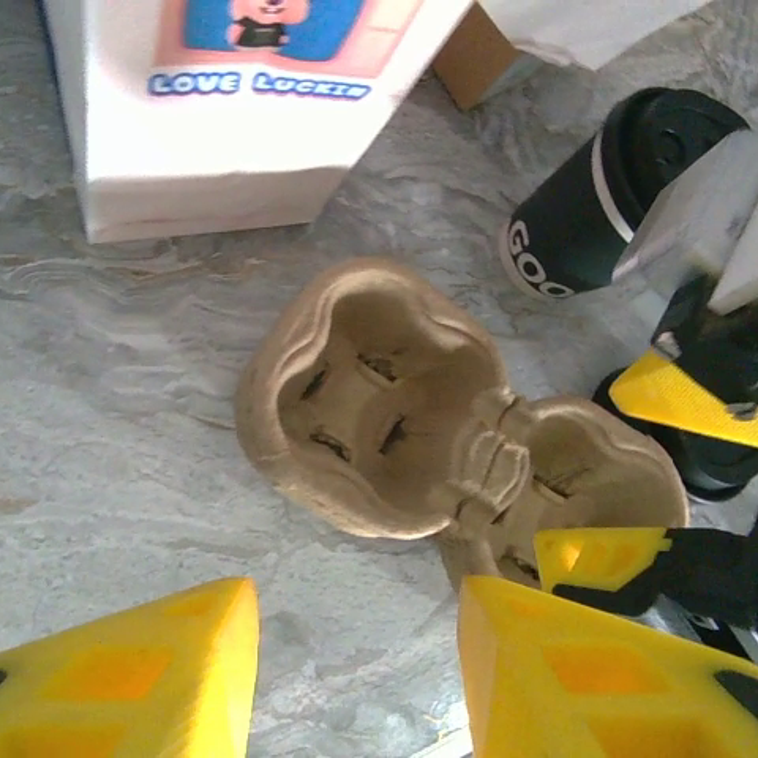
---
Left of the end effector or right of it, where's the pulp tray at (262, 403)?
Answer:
left
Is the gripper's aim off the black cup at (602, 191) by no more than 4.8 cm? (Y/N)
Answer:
N.
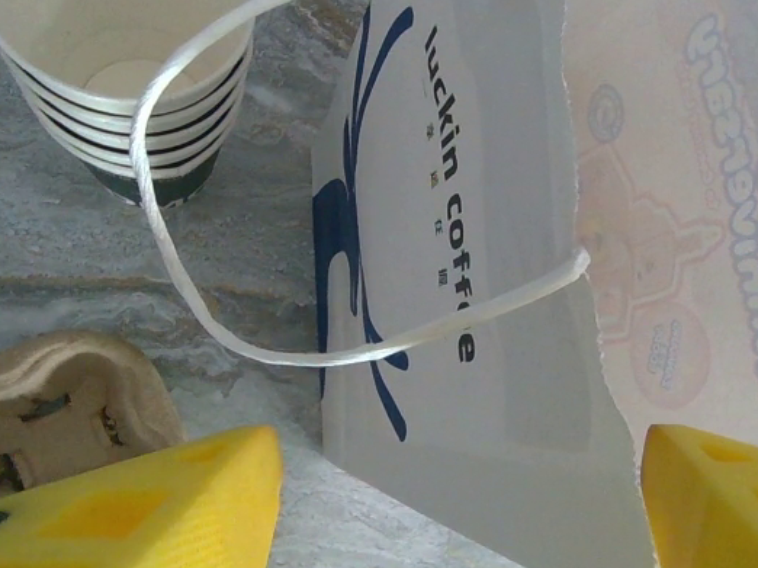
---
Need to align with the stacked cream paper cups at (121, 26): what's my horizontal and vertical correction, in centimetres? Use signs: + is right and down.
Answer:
-16, -5
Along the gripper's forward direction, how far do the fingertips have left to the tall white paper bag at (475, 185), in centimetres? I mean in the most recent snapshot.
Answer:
9
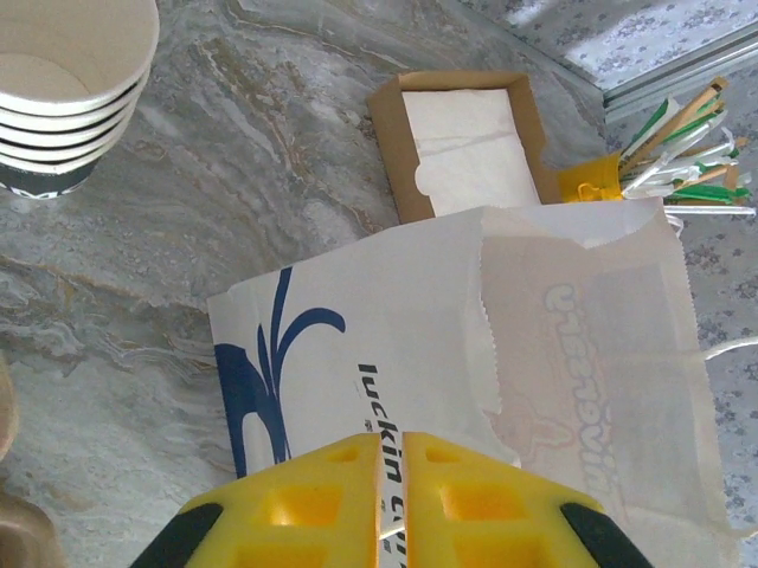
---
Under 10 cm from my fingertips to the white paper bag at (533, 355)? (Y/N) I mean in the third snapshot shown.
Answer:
N.
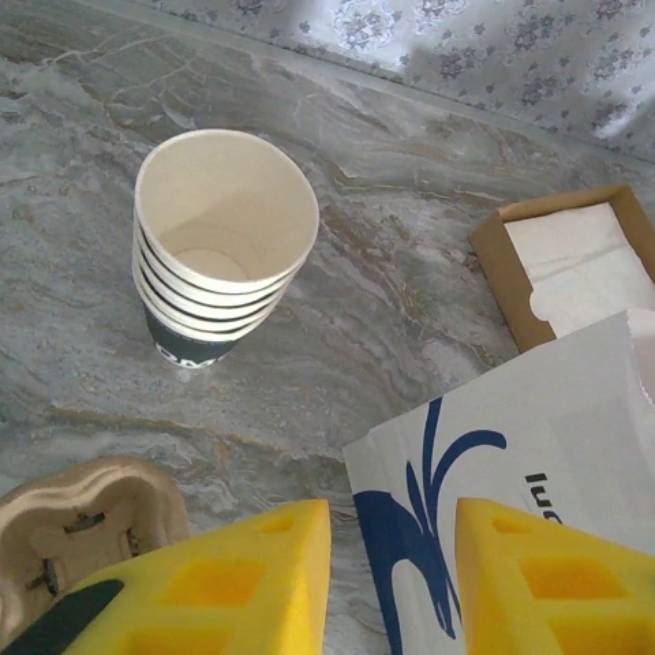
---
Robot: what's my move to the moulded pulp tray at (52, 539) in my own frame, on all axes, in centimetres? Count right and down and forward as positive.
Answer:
-20, 17, 15
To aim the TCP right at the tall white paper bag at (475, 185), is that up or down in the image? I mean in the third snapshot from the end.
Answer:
up
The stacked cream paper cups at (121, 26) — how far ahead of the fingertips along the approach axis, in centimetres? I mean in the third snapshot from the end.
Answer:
22
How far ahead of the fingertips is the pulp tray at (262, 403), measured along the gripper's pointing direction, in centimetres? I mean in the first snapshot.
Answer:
14
